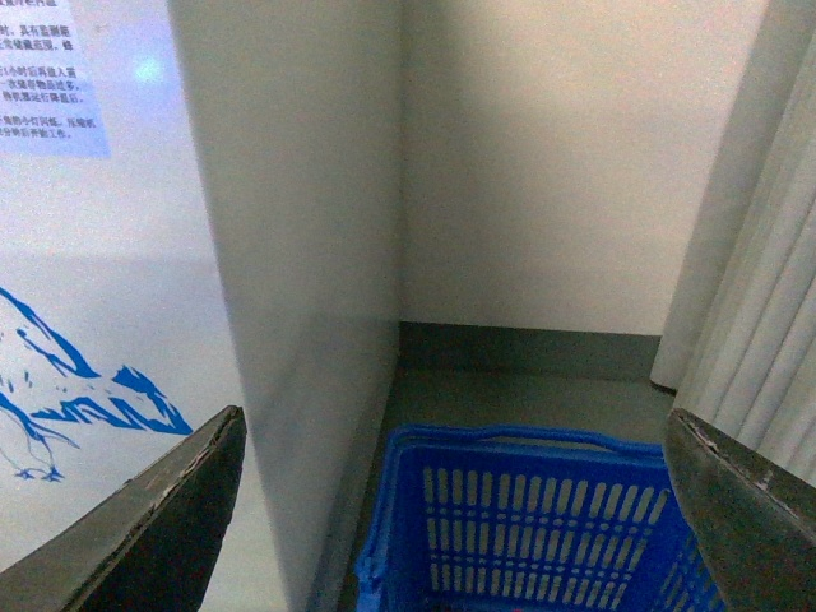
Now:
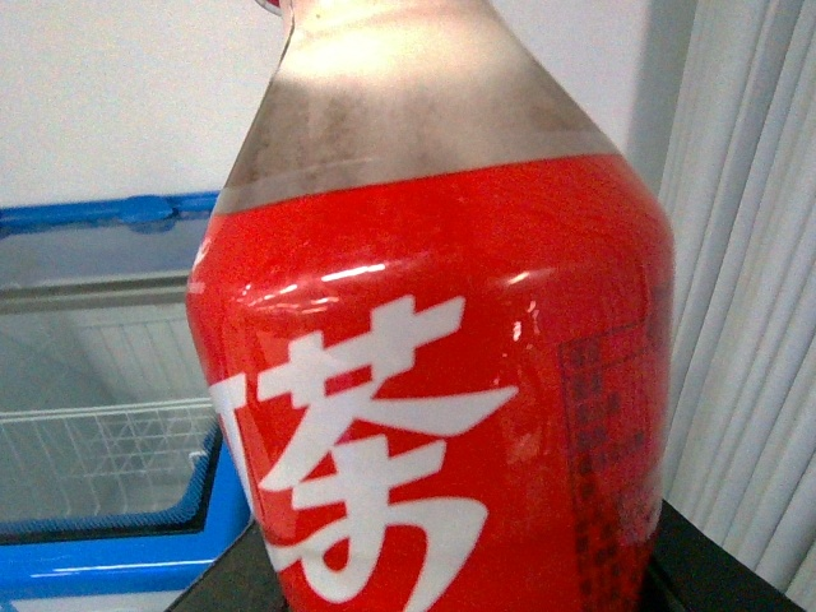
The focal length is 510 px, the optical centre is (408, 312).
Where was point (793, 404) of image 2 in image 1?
out of view
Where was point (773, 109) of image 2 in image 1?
out of view
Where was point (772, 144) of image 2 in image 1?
out of view
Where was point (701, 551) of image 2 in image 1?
on the gripper
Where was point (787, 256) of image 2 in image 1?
out of view
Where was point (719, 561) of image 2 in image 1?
on the gripper
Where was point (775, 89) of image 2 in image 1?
out of view
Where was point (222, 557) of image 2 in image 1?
on the gripper
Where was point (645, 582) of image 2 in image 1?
on the gripper
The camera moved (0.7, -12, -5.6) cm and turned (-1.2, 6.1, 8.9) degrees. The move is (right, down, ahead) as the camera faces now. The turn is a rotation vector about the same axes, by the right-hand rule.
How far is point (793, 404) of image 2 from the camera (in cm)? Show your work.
In image 1: out of view, so can't triangulate
Depth ≈ 44.0 cm
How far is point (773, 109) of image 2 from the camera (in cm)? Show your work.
In image 1: out of view, so can't triangulate
Depth ≈ 43.5 cm
